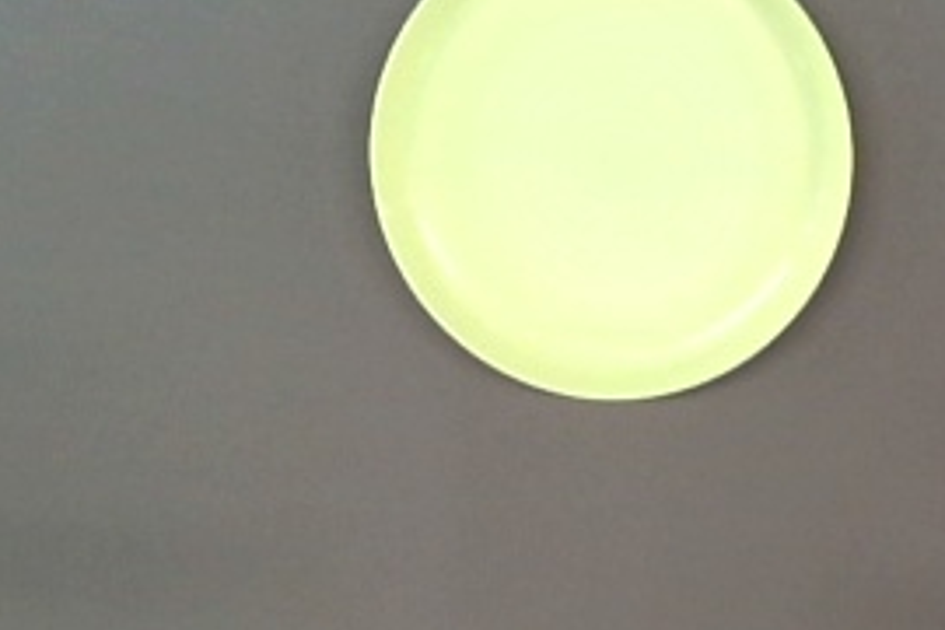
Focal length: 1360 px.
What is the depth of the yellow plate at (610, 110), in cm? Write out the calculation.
Real size ≈ 18.4 cm
Opposite edges: (372, 154), (848, 154)
Size in the image = 848 - 372 = 476 px
Depth = focal length * real size / size in the image = 1360 * 18.4 / 476 = 52.6 cm
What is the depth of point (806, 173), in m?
0.528
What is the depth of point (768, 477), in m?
0.572
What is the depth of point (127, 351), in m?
0.567
